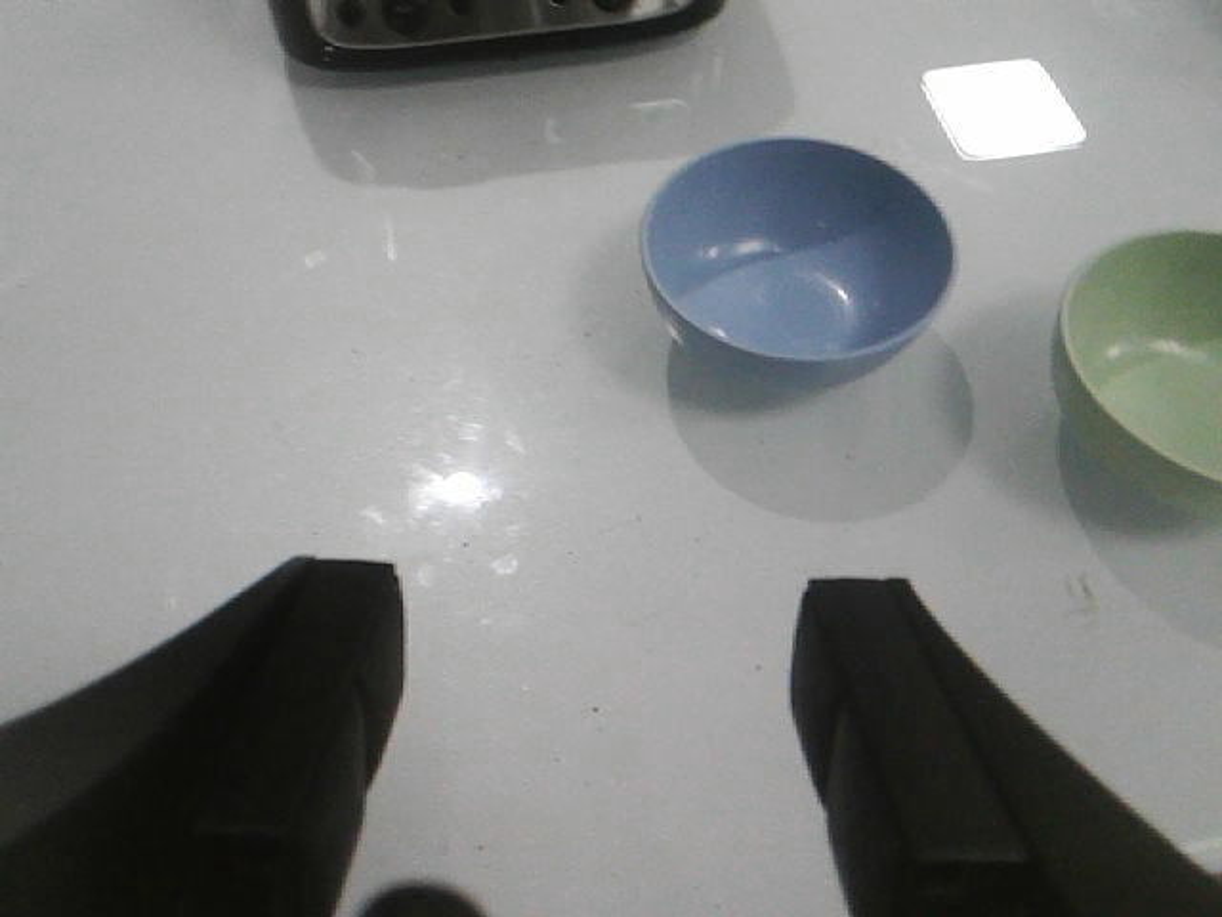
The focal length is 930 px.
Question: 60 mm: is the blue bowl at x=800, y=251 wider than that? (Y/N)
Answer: Y

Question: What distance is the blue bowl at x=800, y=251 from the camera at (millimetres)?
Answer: 461 mm

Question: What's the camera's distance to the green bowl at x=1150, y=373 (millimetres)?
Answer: 421 mm

